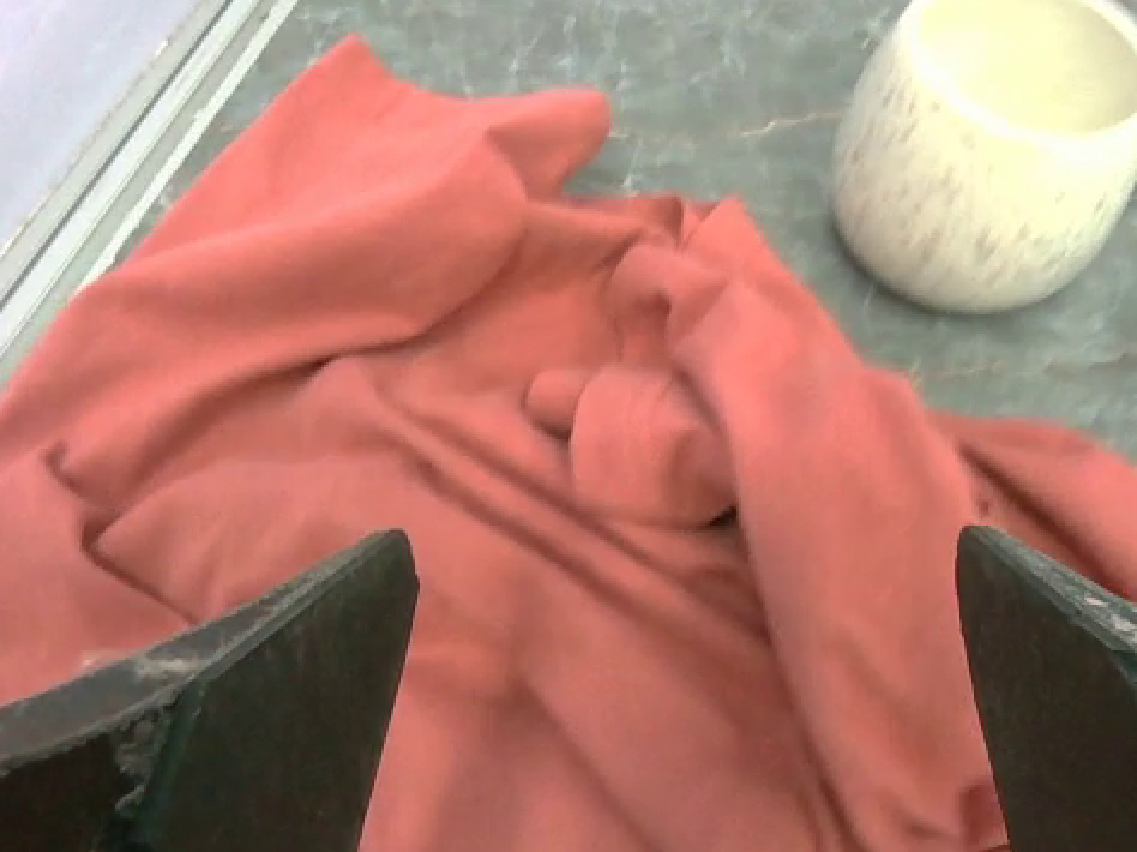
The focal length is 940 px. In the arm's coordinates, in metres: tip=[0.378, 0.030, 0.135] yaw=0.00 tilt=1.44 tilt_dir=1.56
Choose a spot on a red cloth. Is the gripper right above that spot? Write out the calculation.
Red cloth: at (684, 776)
Where the gripper would land: (653, 685)
Gap right in the image ≈ 0.008 m
Gap up in the image ≈ -0.019 m
Image right, in the arm's axes = (cos(yaw), sin(yaw)) = (cos(0.00), sin(0.00)) = (1.000, 0.000)
Image up, in the arm's axes = (-sin(yaw), cos(yaw)) = (0.000, 1.000)
Move = gap right × image right + gap up × image up = 0.008 × (1.000, 0.000) + (-0.019) × (0.000, 1.000) = (0.008, -0.019) m
Target = tip + move = (0.378, 0.030) + (0.008, -0.019) = (0.386, 0.011) m
Distance to move = √(0.008² + (-0.019)²) = 0.021 m
Lined up (within 0.02 m)? 0.021 ≥ 0.02, so no
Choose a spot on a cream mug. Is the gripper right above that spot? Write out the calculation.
Cream mug: at (946, 178)
Where the gripper would land: (653, 685)
Gap right in the image ≈ 0.081 m
Gap up in the image ≈ 0.143 m
Image right, in the arm's axes = (cos(yaw), sin(yaw)) = (cos(0.00), sin(0.00)) = (1.000, 0.000)
Image up, in the arm's axes = (-sin(yaw), cos(yaw)) = (0.000, 1.000)
Move = gap right × image right + gap up × image up = 0.081 × (1.000, 0.000) + 0.143 × (0.000, 1.000) = (0.081, 0.143) m
Target = tip + move = (0.378, 0.030) + (0.081, 0.143) = (0.459, 0.173) m
Distance to move = √(0.081² + 0.143²) = 0.164 m
Lined up (within 0.02 m)? 0.164 ≥ 0.02, so no
